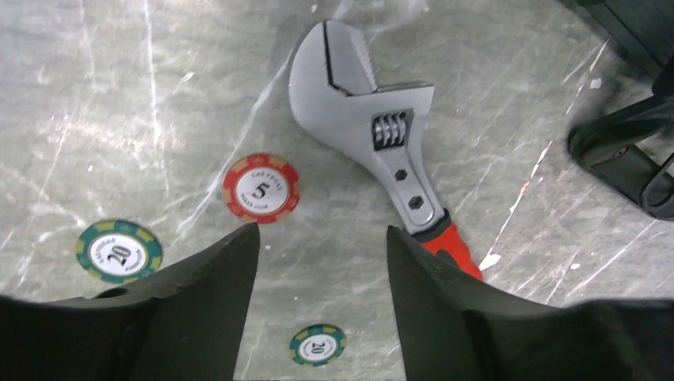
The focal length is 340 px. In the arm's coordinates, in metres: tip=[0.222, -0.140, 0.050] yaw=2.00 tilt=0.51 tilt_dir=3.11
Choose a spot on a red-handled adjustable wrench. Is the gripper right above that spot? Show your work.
Red-handled adjustable wrench: pixel (363, 117)
Going straight down, the gripper lands at: (306, 192)
Gap right in the image ≈ 0.024 m
Gap up in the image ≈ 0.044 m
Image right, in the arm's axes = (cos(yaw), sin(yaw)) = (cos(2.00), sin(2.00)) = (-0.416, 0.909)
Image up, in the arm's axes = (-sin(yaw), cos(yaw)) = (-0.909, -0.416)
Move = gap right × image right + gap up × image up = 0.024 × (-0.416, 0.909) + 0.044 × (-0.909, -0.416) = (-0.050, 0.004) m
Target = tip + move = (0.222, -0.140) + (-0.050, 0.004) = (0.172, -0.136) m
Length of the move = √((-0.050)² + 0.004²) = 0.050 m
Lined up (within 0.02 m)? 0.050 ≥ 0.02, so no
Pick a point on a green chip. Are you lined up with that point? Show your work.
Green chip: pixel (118, 248)
Going straight down, the gripper lands at: (306, 192)
Gap right in the image ≈ -0.099 m
Gap up in the image ≈ -0.023 m
Image right, in the arm's axes = (cos(yaw), sin(yaw)) = (cos(2.00), sin(2.00)) = (-0.416, 0.909)
Image up, in the arm's axes = (-sin(yaw), cos(yaw)) = (-0.909, -0.416)
Move = gap right × image right + gap up × image up = -0.099 × (-0.416, 0.909) + (-0.023) × (-0.909, -0.416) = (0.062, -0.080) m
Target = tip + move = (0.222, -0.140) + (0.062, -0.080) = (0.284, -0.220) m
Length of the move = √(0.062² + (-0.080)²) = 0.101 m
Lined up (within 0.02 m)? 0.101 ≥ 0.02, so no
